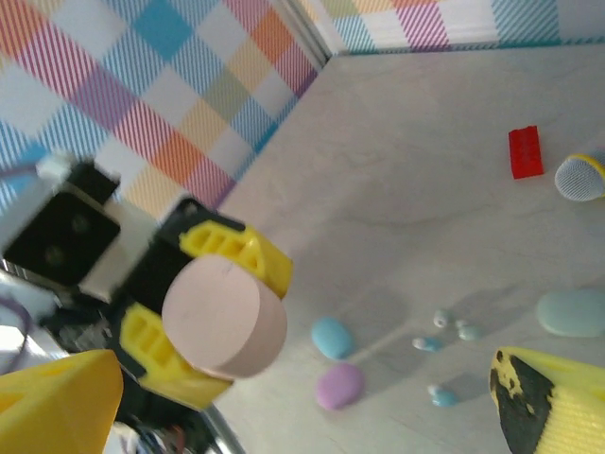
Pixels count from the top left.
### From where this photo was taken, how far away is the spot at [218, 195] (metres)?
Approx. 0.876 m.

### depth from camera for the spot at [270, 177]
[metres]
Approx. 0.767 m.

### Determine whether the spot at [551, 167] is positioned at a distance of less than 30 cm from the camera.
No.

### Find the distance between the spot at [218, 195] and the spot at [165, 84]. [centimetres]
Approx. 26.3 cm.

